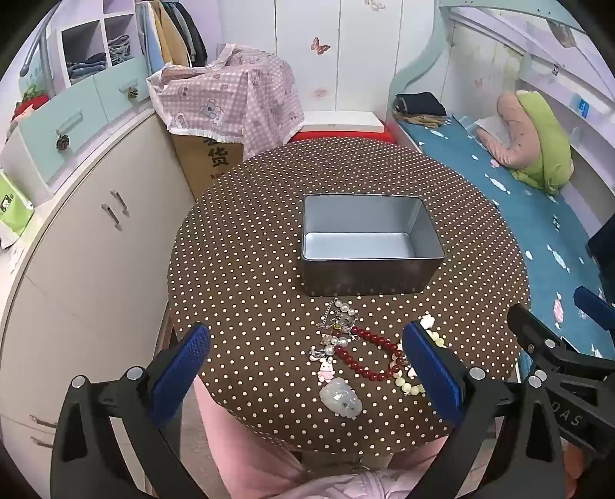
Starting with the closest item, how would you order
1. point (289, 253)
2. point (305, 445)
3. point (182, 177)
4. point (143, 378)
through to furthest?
1. point (143, 378)
2. point (305, 445)
3. point (289, 253)
4. point (182, 177)

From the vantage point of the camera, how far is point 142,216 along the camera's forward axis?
766 mm

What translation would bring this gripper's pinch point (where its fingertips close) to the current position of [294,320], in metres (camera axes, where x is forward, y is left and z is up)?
(0.117, 0.015, -0.032)

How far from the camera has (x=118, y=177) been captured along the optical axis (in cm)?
60.3

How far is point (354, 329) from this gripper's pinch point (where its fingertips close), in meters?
0.119

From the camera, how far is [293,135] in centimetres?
129.3

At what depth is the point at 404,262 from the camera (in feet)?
0.688

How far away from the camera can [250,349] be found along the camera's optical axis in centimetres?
22.7

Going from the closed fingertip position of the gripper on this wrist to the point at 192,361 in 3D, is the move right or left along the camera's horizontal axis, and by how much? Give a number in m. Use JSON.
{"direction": "left", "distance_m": 0.049}

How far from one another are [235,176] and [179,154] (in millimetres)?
821

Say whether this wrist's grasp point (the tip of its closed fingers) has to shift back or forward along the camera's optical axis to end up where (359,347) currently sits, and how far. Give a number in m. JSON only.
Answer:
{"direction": "forward", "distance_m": 0.096}

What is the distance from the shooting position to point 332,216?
291 millimetres

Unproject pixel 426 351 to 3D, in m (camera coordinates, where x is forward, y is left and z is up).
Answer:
(0.082, -0.047, -0.038)

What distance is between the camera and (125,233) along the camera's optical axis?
2.179 feet

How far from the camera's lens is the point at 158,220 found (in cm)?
88.7

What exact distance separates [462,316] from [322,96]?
1.647 metres

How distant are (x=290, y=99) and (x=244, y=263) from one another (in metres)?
1.313

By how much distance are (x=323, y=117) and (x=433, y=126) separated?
0.731 m

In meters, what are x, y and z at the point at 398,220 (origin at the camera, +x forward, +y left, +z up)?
(0.292, -0.117, 0.049)

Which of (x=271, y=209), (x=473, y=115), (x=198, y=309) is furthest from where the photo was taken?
(x=473, y=115)

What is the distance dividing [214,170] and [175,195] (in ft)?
0.756

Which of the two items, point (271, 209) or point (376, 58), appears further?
point (376, 58)

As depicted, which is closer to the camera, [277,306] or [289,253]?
[277,306]

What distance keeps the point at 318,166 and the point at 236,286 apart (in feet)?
0.889

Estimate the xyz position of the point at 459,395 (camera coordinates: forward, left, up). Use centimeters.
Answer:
(5.6, -4.9, -4.5)

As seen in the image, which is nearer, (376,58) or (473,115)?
(376,58)

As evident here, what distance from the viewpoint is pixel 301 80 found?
1.271 m
